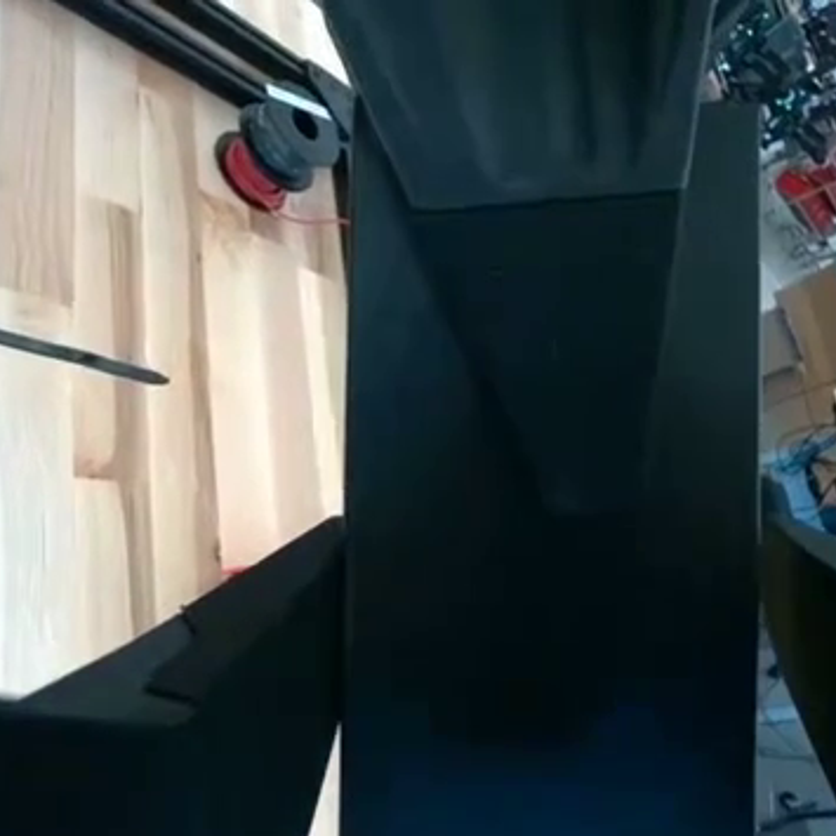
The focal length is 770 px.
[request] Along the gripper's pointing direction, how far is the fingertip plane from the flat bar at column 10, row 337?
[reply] 29.3 centimeters.
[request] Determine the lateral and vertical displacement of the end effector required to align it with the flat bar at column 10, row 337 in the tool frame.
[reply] Left 27.0 centimeters / down 4.5 centimeters.
